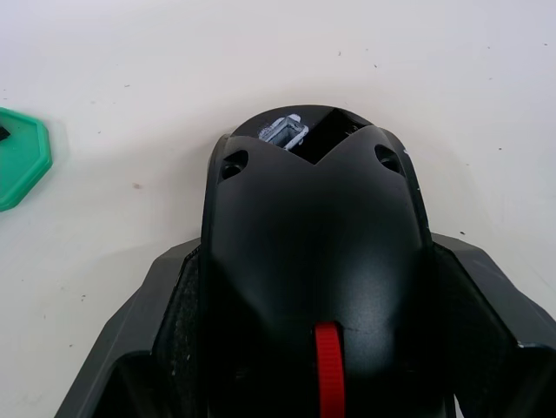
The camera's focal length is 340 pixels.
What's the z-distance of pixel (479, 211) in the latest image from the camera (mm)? Approximately 117 millimeters.
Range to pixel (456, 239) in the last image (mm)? Approximately 86 millimeters.
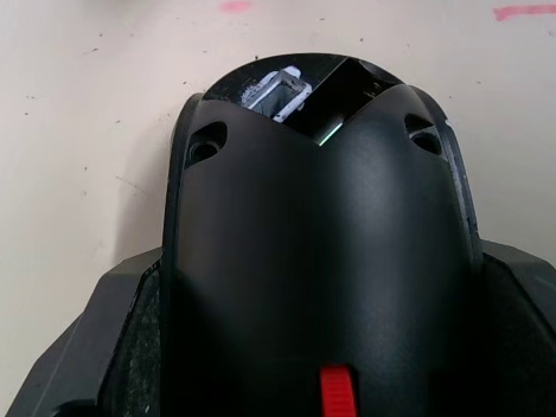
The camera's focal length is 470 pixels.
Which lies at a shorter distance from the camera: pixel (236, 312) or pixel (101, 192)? Pixel (236, 312).
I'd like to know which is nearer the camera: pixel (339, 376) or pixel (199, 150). Pixel (339, 376).
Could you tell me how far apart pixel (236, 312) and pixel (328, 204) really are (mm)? Approximately 24 millimeters.
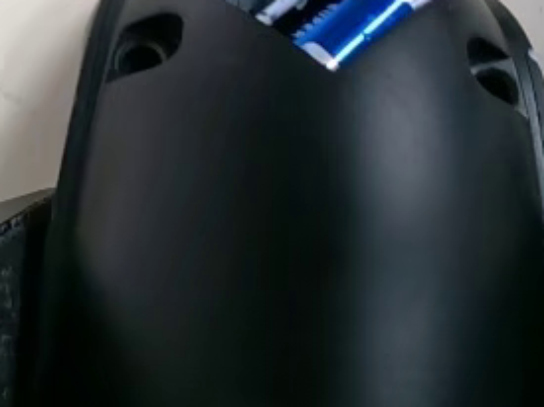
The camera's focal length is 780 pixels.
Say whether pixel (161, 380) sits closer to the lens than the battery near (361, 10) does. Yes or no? Yes.
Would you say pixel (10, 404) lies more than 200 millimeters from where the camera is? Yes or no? No.
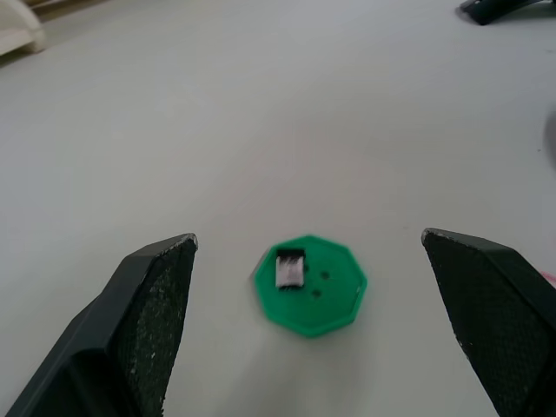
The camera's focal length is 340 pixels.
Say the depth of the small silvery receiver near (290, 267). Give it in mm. Approximately 147 millimeters.
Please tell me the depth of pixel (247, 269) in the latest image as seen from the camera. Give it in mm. Approximately 154 millimeters.
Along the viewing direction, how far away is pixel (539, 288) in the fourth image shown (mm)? Approximately 63 millimeters.
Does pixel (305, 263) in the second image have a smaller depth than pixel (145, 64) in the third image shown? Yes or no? Yes.
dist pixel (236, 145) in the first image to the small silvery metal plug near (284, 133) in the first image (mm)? Approximately 15 millimeters.
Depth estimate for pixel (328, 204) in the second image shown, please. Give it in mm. Approximately 81 millimeters.
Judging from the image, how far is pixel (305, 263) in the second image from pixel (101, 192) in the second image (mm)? Approximately 61 millimeters.
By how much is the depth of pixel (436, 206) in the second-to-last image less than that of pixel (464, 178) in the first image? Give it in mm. 35 millimeters.
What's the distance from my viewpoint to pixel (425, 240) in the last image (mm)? Approximately 103 millimeters.
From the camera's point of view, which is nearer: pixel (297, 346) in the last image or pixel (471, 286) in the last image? Pixel (471, 286) in the last image.
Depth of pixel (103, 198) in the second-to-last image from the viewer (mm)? Approximately 85 millimeters.
